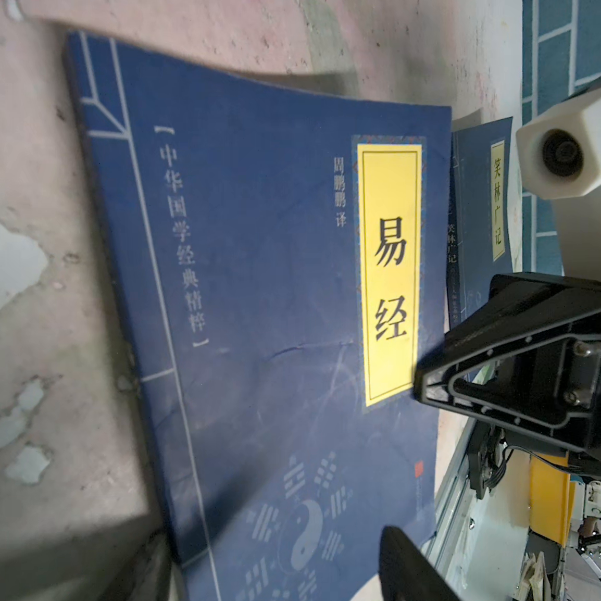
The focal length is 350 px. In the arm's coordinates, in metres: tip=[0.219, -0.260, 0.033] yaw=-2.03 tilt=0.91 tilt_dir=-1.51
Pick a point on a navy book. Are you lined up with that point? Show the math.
Navy book: at (274, 297)
Where the gripper would land if it went straight down: (237, 526)
Error right in the image: about 0.011 m
Error up in the image: about 0.062 m
Image right, in the arm's axes = (cos(yaw), sin(yaw)) = (cos(-2.03), sin(-2.03)) = (-0.443, -0.896)
Image up, in the arm's axes = (-sin(yaw), cos(yaw)) = (0.896, -0.443)
Move = error right * image right + error up * image up = 0.011 * (-0.443, -0.896) + 0.062 * (0.896, -0.443) = (0.051, -0.037) m
New position = tip + move = (0.219, -0.260) + (0.051, -0.037) = (0.270, -0.297) m
Distance to move = sqrt(0.051^2 + (-0.037)^2) = 0.063 m
Lined up (within 0.02 m)? 0.063 >= 0.02, so no
